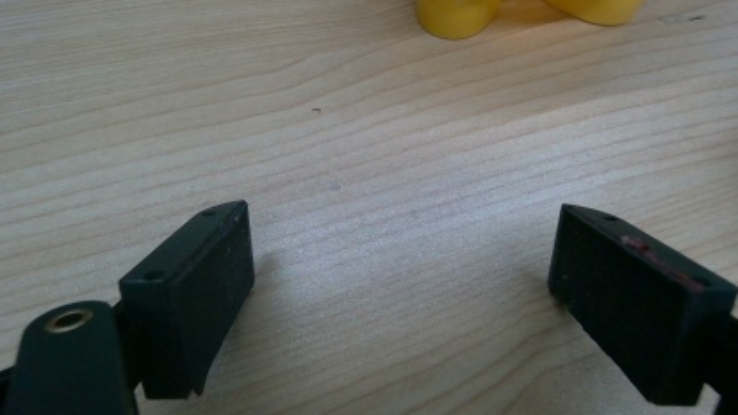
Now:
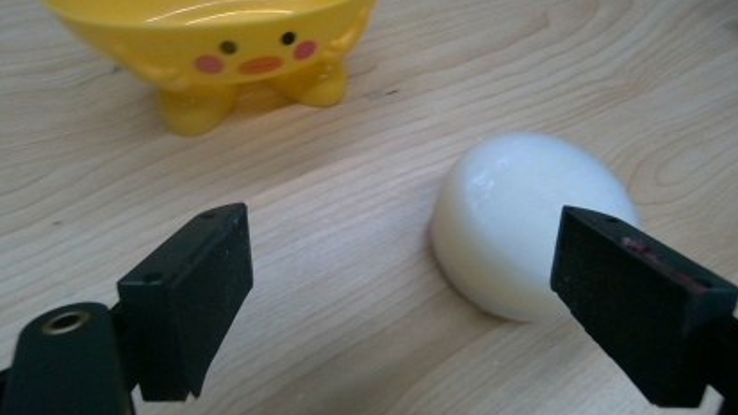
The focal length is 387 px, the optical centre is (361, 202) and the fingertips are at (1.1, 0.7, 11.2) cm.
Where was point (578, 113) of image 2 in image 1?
out of view
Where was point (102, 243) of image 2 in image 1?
[365, 138]
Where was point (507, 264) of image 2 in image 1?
out of view
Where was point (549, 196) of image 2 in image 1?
out of view
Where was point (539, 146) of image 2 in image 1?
out of view
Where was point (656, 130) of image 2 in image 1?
out of view
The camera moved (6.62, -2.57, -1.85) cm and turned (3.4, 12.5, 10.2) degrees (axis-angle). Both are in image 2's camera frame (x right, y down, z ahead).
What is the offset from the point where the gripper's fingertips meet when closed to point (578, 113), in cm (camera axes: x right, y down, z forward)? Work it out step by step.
In image 1: out of view, so can't triangulate
Depth ≈ 20.4 cm
Right of the camera = (x − centre x) × depth / focal length = (578 − 361) × 20.4 / 387 = 11.4 cm
Down from the camera = (y − centre y) × depth / focal length = (113 − 202) × 20.4 / 387 = -4.7 cm
Offset = (right, down, depth) − fingertips = (11.4, -4.7, 20.4) − (1.1, 0.7, 11.2) = (10.3, -5.4, 9.2) cm
Between the fingers? no
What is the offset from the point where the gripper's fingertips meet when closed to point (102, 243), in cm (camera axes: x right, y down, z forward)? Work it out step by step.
In image 1: (365, 138)
Lens distortion: small
Without the rotation = (365, 138) rotated by (-3.4, -12.5, -10.2) degrees = (270, 168)
Parallax in x = 270 − 102 = 168 px
Pixels from centre = 270 − 361 = -91 px
Depth = (focal length × move right − pixels from centre × move ahead) / parallax = (387 × 6.62 − (-91) × (-1.85)) / 168 = (2561.94 − 168.35) / 168 = 2393.59 / 168 = 14.2 cm
Right of the camera = (x − centre x) × depth / focal length = (102 − 361) × 14.2 / 387 = -9.5 cm
Down from the camera = (y − centre y) × depth / focal length = (243 − 202) × 14.2 / 387 = 1.5 cm
Offset = (right, down, depth) − fingertips = (-9.5, 1.5, 14.2) − (1.1, 0.7, 11.2) = (-10.6, 0.8, 3.0) cm
Between the fingers? no
